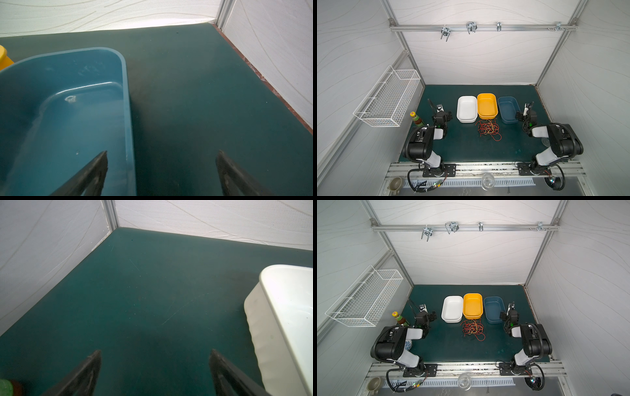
The white tray at column 264, row 329: still ahead of the fingertips after they advance 60 millimeters in the direction they face? Return a boolean.
Answer: false
Looking at the gripper, is the white tray at column 264, row 329 off to its left or its right?
Answer: Right, judging by the image.
